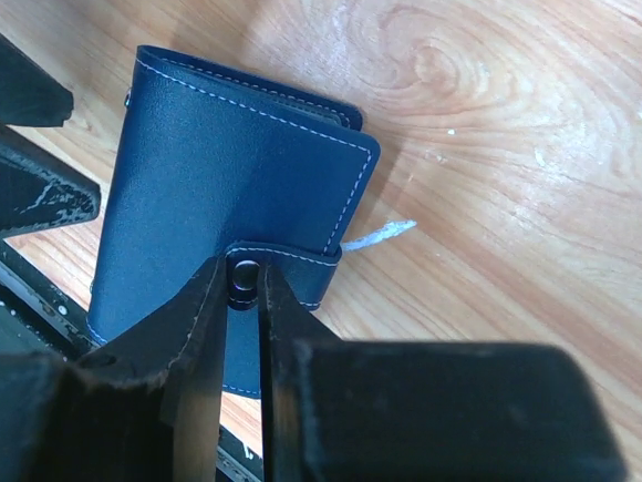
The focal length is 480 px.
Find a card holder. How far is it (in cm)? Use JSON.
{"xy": [248, 154], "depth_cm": 13.7}
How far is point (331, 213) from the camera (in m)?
0.143
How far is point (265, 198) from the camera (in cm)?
14.1
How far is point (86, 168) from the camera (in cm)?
19.8
